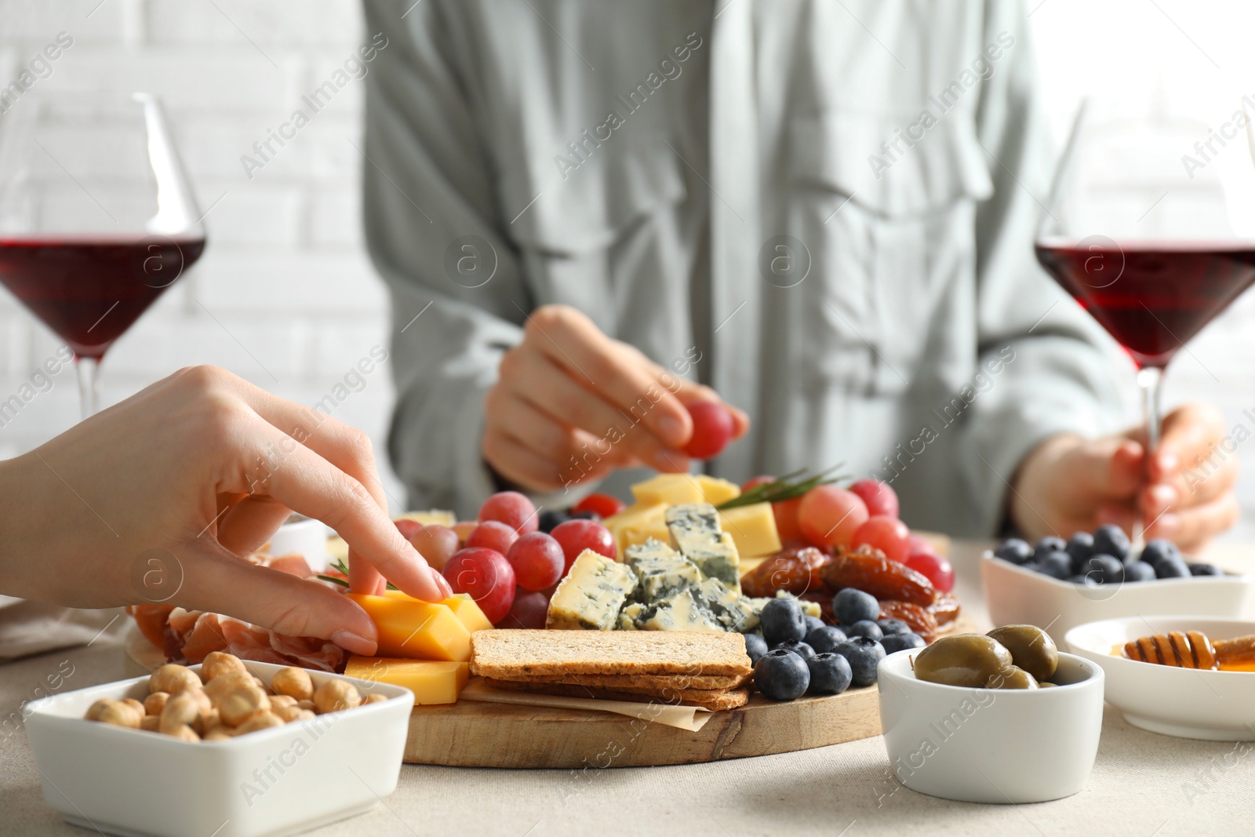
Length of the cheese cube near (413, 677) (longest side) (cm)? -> 4.2 cm
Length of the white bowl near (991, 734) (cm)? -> 6.8 cm
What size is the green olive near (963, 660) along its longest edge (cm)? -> 3.2 cm
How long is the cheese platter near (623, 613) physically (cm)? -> 31.0 cm
